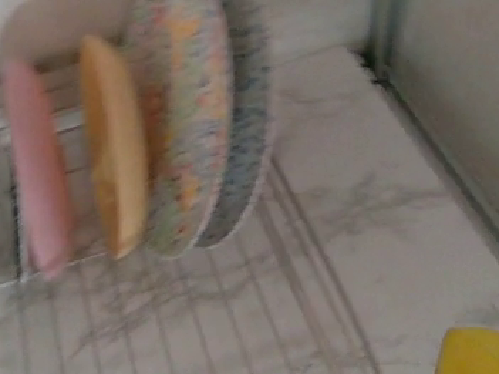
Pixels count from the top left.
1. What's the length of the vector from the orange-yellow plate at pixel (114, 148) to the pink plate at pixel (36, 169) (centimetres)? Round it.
about 6 centimetres
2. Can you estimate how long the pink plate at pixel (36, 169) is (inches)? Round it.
about 7 inches
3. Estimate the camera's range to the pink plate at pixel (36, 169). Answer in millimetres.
about 408 millimetres
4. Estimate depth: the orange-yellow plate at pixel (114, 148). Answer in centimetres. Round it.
about 41 centimetres
